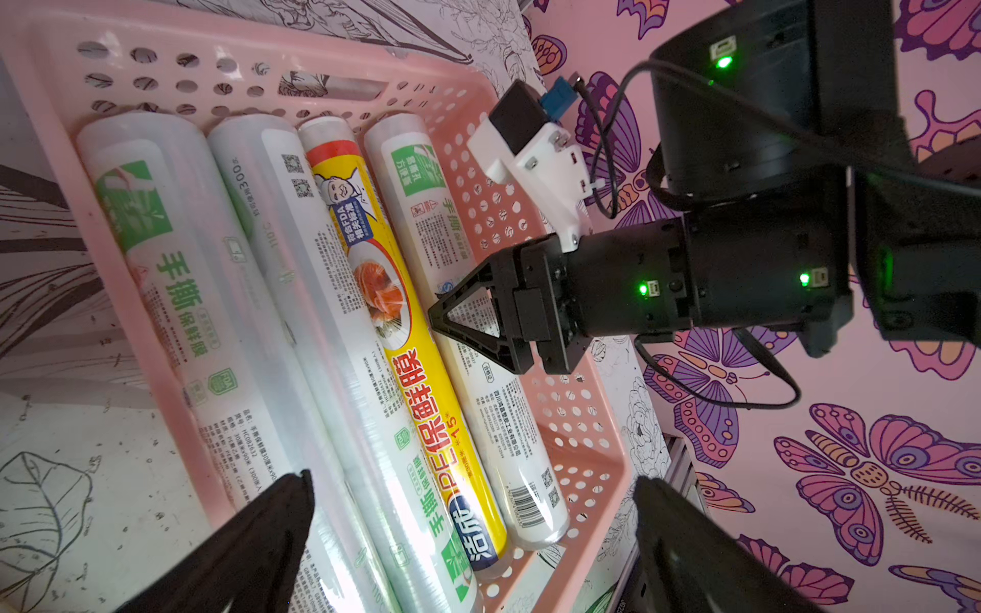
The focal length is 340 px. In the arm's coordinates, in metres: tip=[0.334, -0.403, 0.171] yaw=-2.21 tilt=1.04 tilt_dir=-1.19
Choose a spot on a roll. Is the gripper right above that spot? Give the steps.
Roll: pixel (257, 147)
Spot straight below the gripper: (328, 469)
Gap right in the image ≈ -0.060 m
Gap up in the image ≈ 0.148 m
Image right, in the arm's axes = (cos(yaw), sin(yaw)) = (cos(-2.21), sin(-2.21)) = (-0.597, -0.803)
Image up, in the arm's axes = (-sin(yaw), cos(yaw)) = (0.803, -0.597)
Move = gap right · image right + gap up · image up = -0.060 · (-0.597, -0.803) + 0.148 · (0.803, -0.597) = (0.155, -0.040) m
Target = tip + move = (0.334, -0.403) + (0.155, -0.040) = (0.489, -0.443) m
Distance to move = √(0.155² + (-0.040)²) = 0.160 m
Lined up (within 0.02 m)? 0.160 ≥ 0.02, so no
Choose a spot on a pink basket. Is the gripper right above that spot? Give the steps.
Pink basket: pixel (97, 58)
Spot straight below the gripper: (328, 469)
Gap right in the image ≈ -0.116 m
Gap up in the image ≈ 0.139 m
Image right, in the arm's axes = (cos(yaw), sin(yaw)) = (cos(-2.21), sin(-2.21)) = (-0.597, -0.803)
Image up, in the arm's axes = (-sin(yaw), cos(yaw)) = (0.803, -0.597)
Move = gap right · image right + gap up · image up = -0.116 · (-0.597, -0.803) + 0.139 · (0.803, -0.597) = (0.181, 0.010) m
Target = tip + move = (0.334, -0.403) + (0.181, 0.010) = (0.515, -0.393) m
Distance to move = √(0.181² + 0.010²) = 0.181 m
Lined up (within 0.02 m)? 0.181 ≥ 0.02, so no
